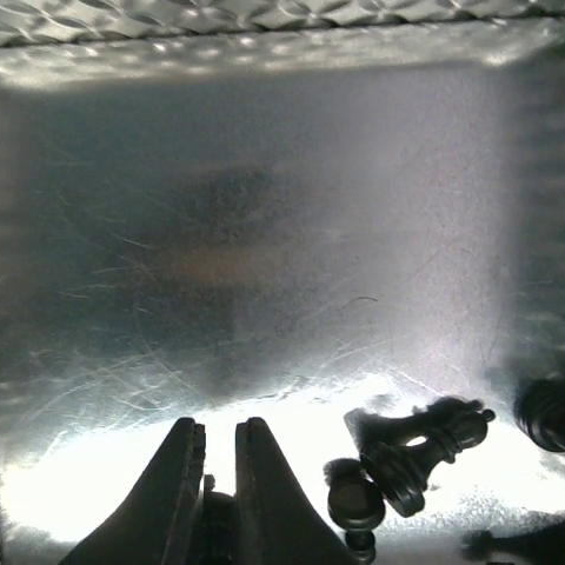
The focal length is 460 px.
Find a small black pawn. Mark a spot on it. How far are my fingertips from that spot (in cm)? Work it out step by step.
Where the fingertips would meet: pixel (224, 437), depth ≈ 9.6 cm
Small black pawn: pixel (354, 499), depth ≈ 12.7 cm
Ahead = object depth - fingertip depth = 12.7 - 9.6 = 3.1 cm
Right of the fingertips ≈ 3.7 cm
Down from the fingertips ≈ 2.9 cm
Total distance = √(ahead² + right² + down²) = √(3.1² + 3.7² + 2.9²) = 5.6 cm
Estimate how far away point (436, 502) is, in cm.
13.5
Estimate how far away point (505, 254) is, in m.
0.125
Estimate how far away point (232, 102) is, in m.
0.120
